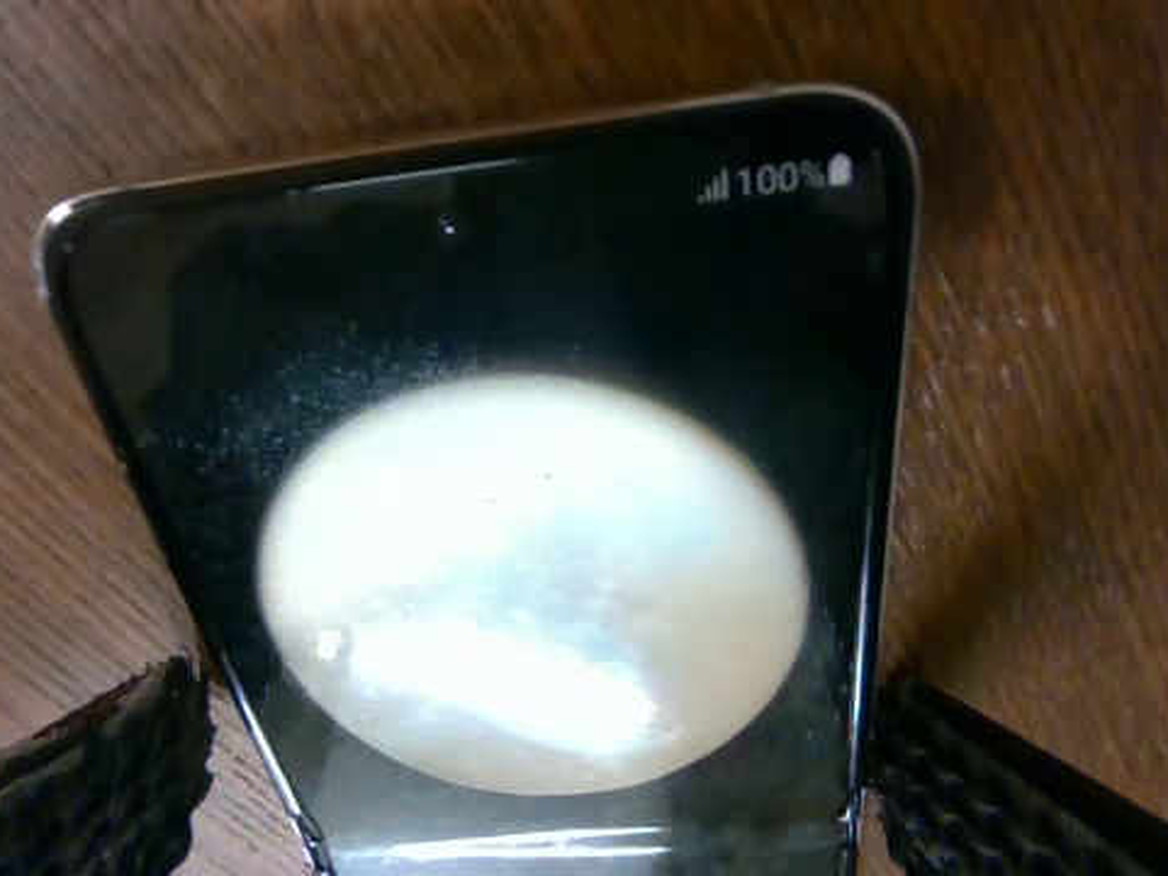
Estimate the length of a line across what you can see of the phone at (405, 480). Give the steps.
Physical size ≈ 7.3 cm
Opposite edges: (133, 482), (890, 479)
Size in the image = √((890 - 133)² + (482 - 479)²) = 757 px
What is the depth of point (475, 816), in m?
0.096
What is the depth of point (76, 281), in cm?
6.7
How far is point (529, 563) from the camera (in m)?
0.075
